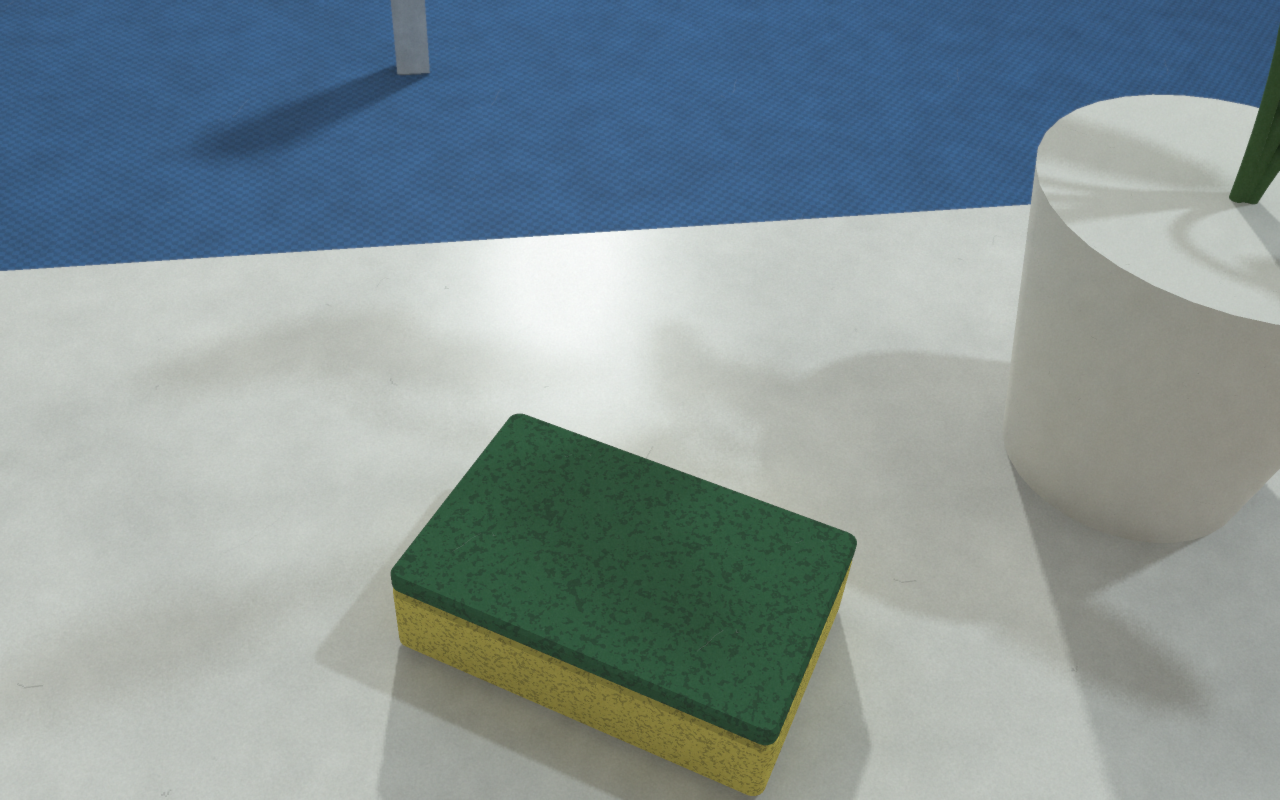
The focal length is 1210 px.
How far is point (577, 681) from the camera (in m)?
0.302
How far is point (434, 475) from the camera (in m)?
0.376
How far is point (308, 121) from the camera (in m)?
1.727
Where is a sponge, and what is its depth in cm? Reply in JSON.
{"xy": [627, 597], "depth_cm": 30.8}
